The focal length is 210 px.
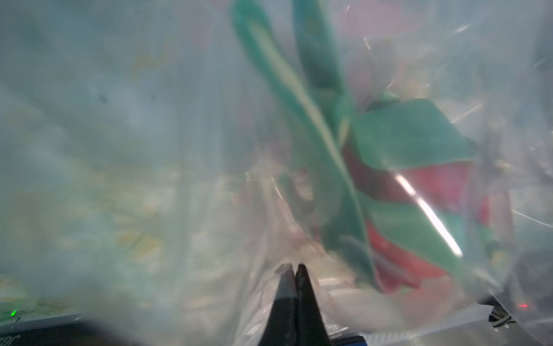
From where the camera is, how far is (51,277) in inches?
6.06

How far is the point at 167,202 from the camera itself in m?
0.148

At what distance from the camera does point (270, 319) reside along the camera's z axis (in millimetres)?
69

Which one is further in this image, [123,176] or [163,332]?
[163,332]

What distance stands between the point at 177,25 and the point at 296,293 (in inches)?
5.16

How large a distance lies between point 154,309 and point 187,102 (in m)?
0.163

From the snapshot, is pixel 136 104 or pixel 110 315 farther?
pixel 110 315

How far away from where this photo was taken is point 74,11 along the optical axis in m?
0.099

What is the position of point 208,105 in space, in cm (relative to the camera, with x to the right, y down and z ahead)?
(-4.0, -3.9, 12.6)

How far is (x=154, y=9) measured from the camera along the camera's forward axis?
0.103 meters

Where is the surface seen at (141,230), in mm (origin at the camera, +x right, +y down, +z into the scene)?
(-93, 37, 153)

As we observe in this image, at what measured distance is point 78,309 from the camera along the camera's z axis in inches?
6.64

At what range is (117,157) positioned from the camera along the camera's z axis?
0.130 metres

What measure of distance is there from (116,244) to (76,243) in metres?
0.022

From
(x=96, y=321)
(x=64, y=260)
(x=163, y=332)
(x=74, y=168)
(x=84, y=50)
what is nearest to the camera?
(x=84, y=50)

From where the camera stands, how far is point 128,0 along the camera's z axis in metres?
0.100

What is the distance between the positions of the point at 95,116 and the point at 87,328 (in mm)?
157

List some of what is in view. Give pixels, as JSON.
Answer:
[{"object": "fruit", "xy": [410, 202]}]
